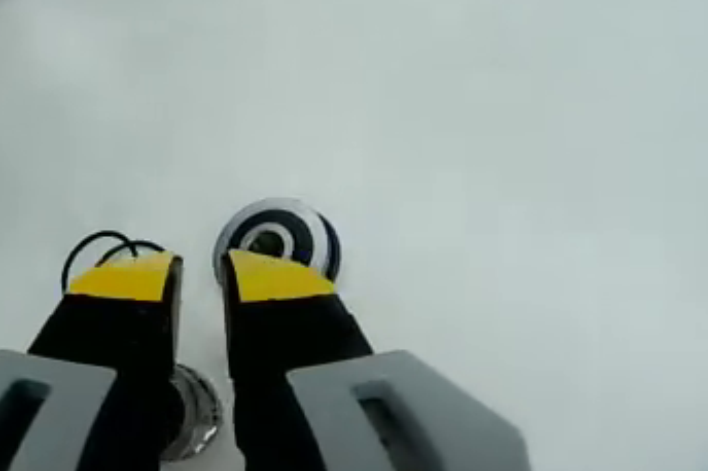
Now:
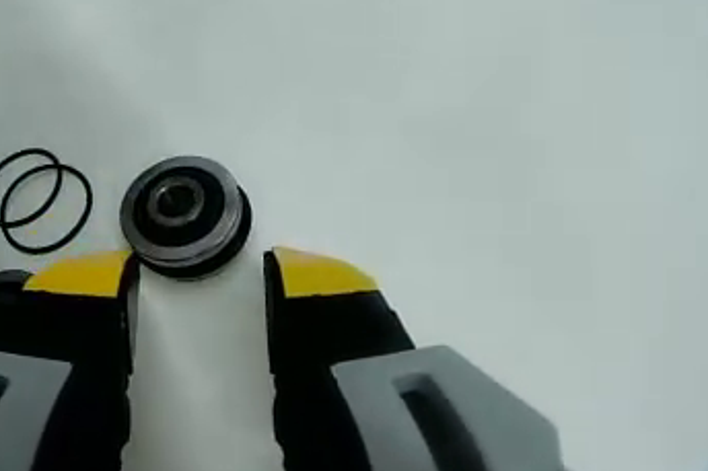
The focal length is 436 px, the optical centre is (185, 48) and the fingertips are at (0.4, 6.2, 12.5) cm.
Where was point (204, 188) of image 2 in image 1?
[289, 228]
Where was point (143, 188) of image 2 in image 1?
[228, 244]
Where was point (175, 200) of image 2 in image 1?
[264, 246]
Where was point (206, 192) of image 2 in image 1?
[293, 232]
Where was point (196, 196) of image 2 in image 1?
[284, 239]
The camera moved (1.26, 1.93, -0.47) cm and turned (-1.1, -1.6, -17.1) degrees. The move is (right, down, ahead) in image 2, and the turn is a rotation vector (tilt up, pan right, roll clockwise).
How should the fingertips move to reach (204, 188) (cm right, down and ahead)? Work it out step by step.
Same point in image 1: (289, 228)
Lens distortion: too large to triangulate
Estimated depth: about 13.8 cm
Right of the camera: about 0.6 cm
Down from the camera: about 4.6 cm
Offset = (right, down, depth) - fingertips = (0.6, 4.6, 13.8) - (0.4, 6.2, 12.5) = (0.2, -1.6, 1.3) cm
Between the fingers? maybe
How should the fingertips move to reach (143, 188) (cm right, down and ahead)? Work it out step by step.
Same point in image 1: (228, 244)
Lens distortion: too large to triangulate
Estimated depth: about 14.4 cm
Right of the camera: about -1.5 cm
Down from the camera: about 4.8 cm
Offset = (right, down, depth) - fingertips = (-1.5, 4.8, 14.4) - (0.4, 6.2, 12.5) = (-1.9, -1.4, 1.9) cm
Between the fingers? no
